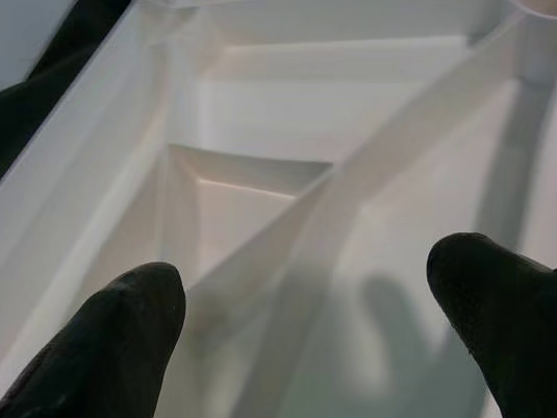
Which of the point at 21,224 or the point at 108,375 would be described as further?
the point at 21,224

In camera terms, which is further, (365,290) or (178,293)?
(365,290)

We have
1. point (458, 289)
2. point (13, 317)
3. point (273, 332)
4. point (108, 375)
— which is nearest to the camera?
point (108, 375)

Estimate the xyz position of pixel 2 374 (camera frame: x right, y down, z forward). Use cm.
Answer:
(-12.9, 7.7, 19.1)

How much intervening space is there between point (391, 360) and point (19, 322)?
0.564 ft

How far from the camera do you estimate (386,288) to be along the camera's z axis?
163 millimetres

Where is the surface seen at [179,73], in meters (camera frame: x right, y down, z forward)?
(-0.058, -0.079, 0.249)

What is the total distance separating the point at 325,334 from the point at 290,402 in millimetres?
26

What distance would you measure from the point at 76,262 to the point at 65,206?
3.2 centimetres

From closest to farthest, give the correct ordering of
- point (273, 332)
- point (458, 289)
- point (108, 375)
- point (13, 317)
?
point (108, 375) < point (458, 289) < point (273, 332) < point (13, 317)

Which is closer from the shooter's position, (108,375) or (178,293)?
(108,375)

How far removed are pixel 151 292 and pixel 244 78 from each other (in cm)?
18.8

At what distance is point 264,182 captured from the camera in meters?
0.203

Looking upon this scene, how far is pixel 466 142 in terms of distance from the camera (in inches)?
6.93

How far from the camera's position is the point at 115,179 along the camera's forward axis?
231 mm

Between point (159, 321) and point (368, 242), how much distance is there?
0.109 m

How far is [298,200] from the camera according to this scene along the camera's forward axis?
0.161 m

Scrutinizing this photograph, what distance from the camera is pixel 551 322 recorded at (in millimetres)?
67

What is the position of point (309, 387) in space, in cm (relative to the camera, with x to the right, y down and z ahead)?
(1.1, 6.1, 14.1)

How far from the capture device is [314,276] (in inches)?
6.11

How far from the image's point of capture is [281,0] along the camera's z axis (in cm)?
23.8

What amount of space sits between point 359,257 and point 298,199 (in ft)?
0.118

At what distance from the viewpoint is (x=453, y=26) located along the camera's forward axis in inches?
7.64
